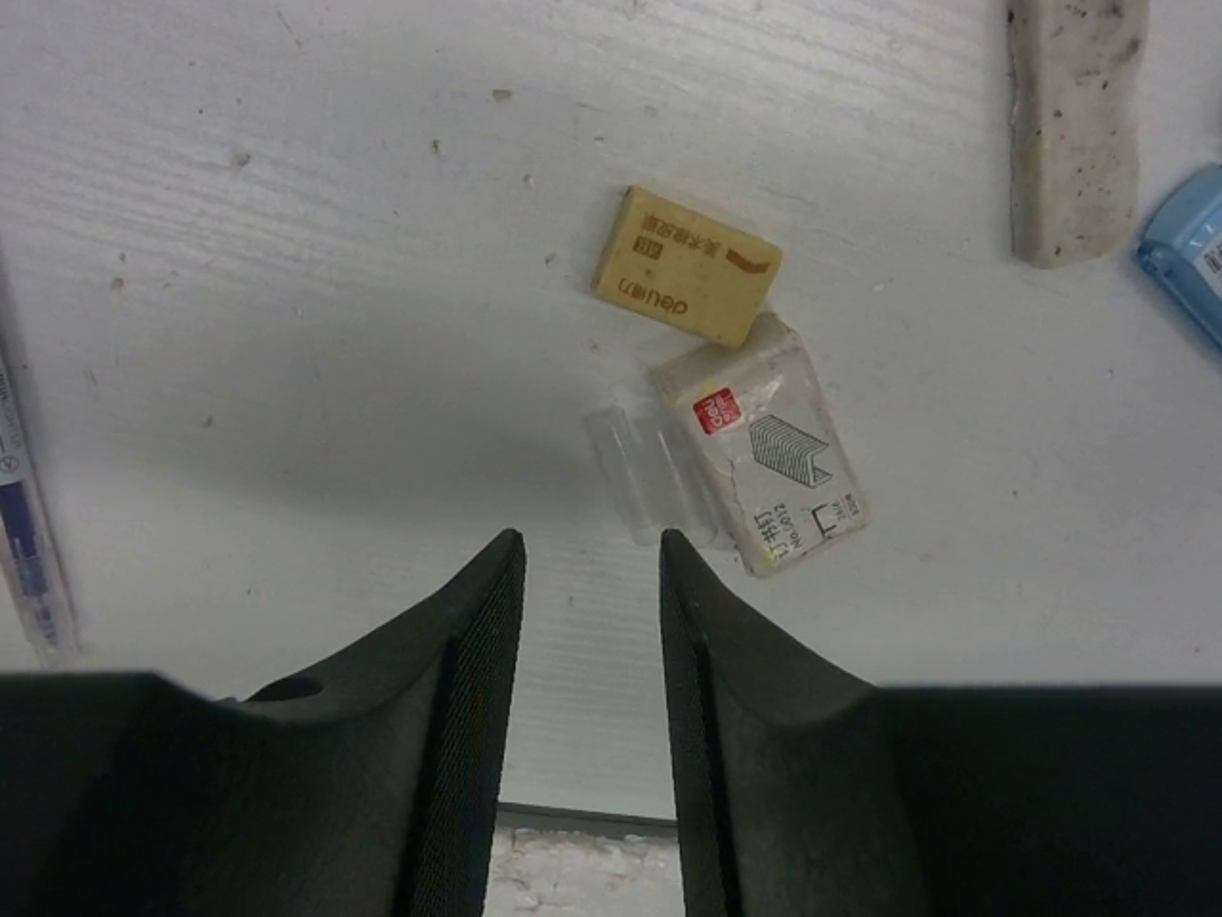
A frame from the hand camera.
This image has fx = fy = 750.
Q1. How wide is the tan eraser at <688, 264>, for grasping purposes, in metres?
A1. 0.021 metres

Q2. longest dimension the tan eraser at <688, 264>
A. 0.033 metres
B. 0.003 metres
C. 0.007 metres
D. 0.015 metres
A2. A

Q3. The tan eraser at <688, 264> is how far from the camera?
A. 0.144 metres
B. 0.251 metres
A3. A

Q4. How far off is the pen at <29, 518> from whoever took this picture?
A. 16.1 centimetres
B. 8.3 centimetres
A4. A

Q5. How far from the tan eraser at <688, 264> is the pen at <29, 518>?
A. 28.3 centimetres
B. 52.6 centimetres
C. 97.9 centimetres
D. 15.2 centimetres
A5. D

